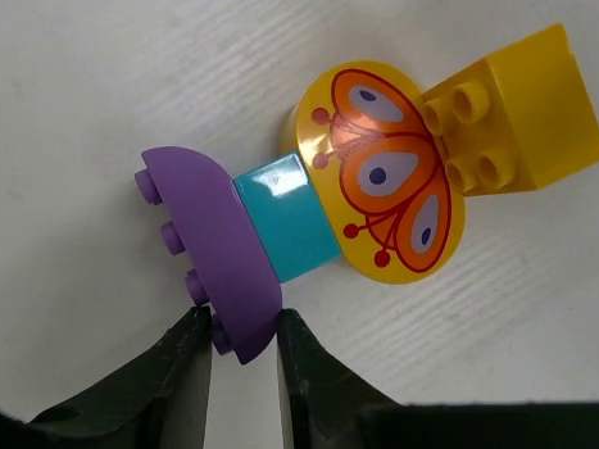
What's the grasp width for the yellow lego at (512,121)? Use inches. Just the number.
1.4

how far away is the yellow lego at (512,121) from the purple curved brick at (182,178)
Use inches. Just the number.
3.1

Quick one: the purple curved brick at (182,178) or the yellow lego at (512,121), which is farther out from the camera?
purple curved brick

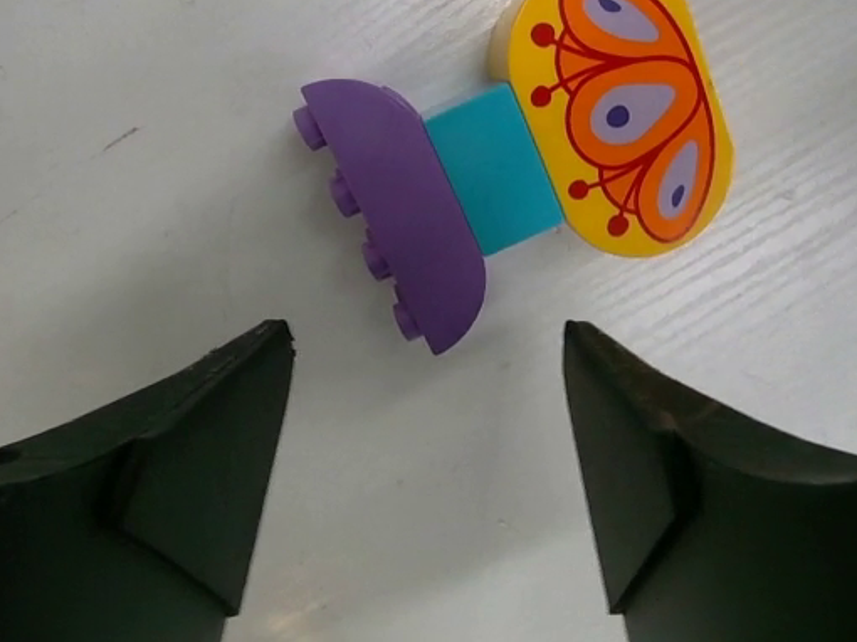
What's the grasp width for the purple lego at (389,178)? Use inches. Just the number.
0.7

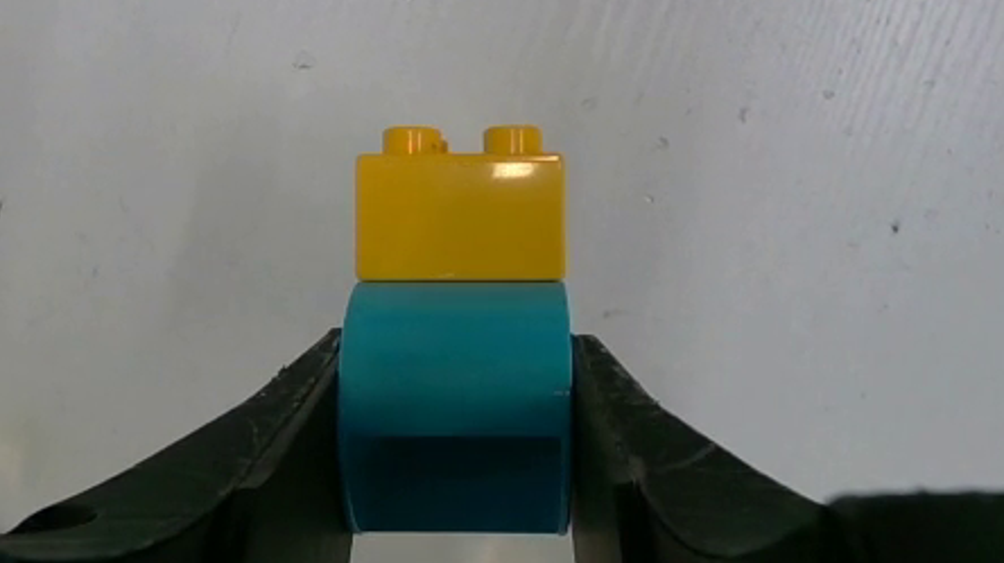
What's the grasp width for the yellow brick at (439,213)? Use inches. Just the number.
0.7

